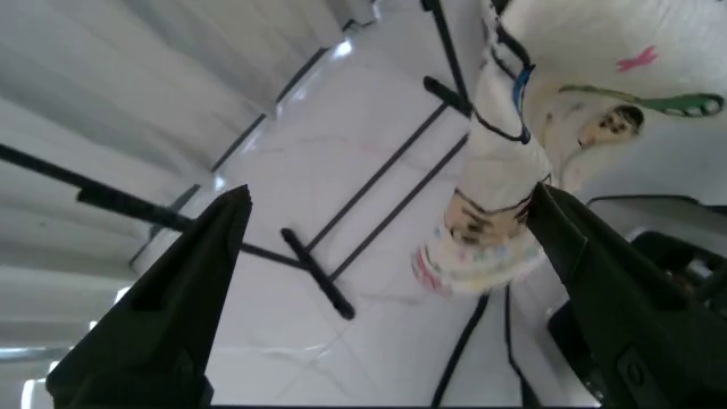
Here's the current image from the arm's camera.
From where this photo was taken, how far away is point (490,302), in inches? 37.8 in
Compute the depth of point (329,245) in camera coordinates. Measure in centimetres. 121.9 cm
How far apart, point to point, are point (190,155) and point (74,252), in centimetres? 56.8 cm
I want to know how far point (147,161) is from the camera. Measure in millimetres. 1330 mm
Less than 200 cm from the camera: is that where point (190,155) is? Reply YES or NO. YES
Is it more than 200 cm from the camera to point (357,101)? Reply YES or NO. NO
